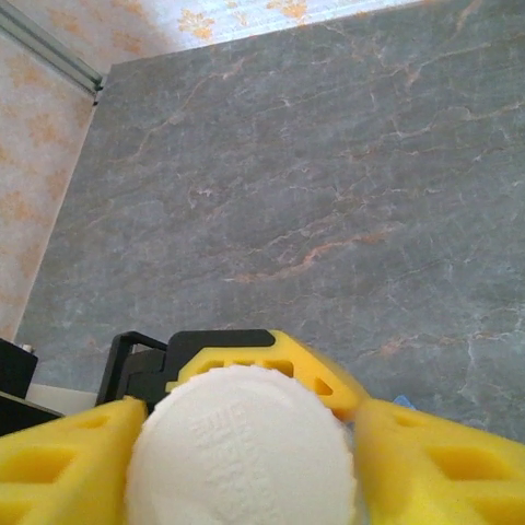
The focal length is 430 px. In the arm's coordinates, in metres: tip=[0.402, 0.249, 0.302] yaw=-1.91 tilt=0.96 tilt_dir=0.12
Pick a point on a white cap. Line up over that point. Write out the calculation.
White cap: pixel (243, 447)
Going straight down, the gripper lands at: (251, 419)
Gap right in the picture ~ 0.009 m
Gap up in the picture ~ -0.005 m
Picture right, in the arm's axes = (cos(yaw), sin(yaw)) = (cos(-1.91), sin(-1.91)) = (-0.333, -0.943)
Picture up, in the arm's axes = (-sin(yaw), cos(yaw)) = (0.943, -0.333)
Move = gap right * picture right + gap up * picture up = 0.009 * (-0.333, -0.943) + (-0.005) * (0.943, -0.333) = (-0.008, -0.007) m
New position = tip + move = (0.402, 0.249) + (-0.008, -0.007) = (0.394, 0.242) m
Distance to move = sqrt((-0.008)**2 + (-0.007)**2) = 0.011 m
Lined up before the move (within 0.02 m)? 0.011 < 0.02, so yes
